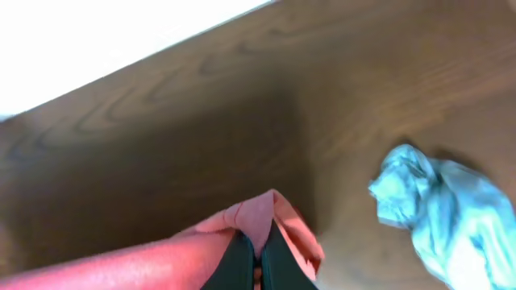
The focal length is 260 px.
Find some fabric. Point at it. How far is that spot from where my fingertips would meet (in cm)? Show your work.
Where the fingertips would meet: at (255, 239), depth ≈ 9.5 cm
Fabric: at (441, 201), depth ≈ 34.0 cm
Forward = object depth − fingertip depth = 34.0 − 9.5 = 24.5 cm
Right of the fingertips ≈ 24.4 cm
Down from the fingertips ≈ 4.1 cm
Distance = √(forward² + right² + down²) = √(24.5² + 24.4² + 4.1²) = 34.8 cm
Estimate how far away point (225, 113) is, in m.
0.522
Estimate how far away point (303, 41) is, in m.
0.509
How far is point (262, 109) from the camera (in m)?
0.504
